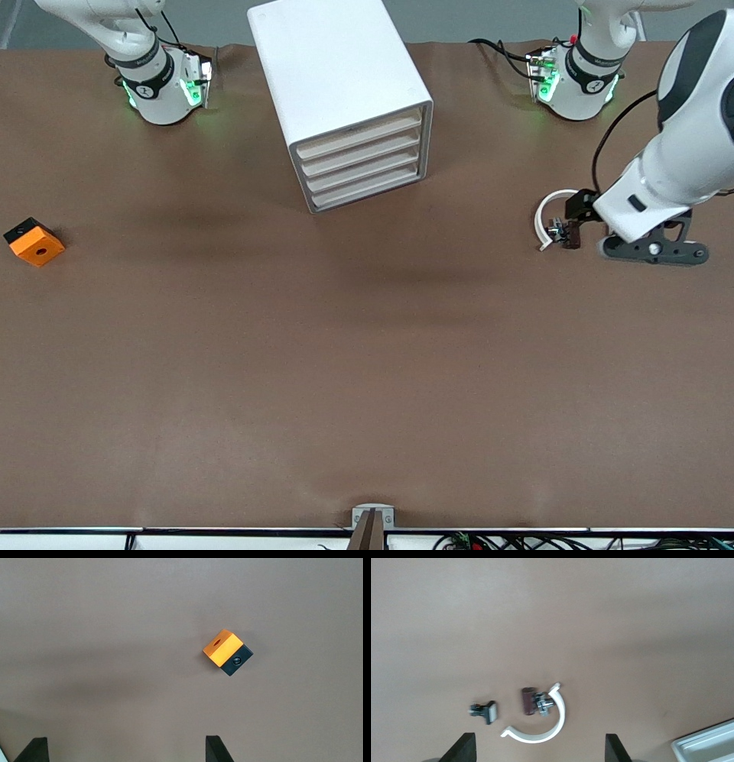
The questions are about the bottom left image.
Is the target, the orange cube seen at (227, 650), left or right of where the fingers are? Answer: For the orange cube seen at (227, 650), it's right.
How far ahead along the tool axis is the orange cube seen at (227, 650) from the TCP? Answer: 400 millimeters forward.
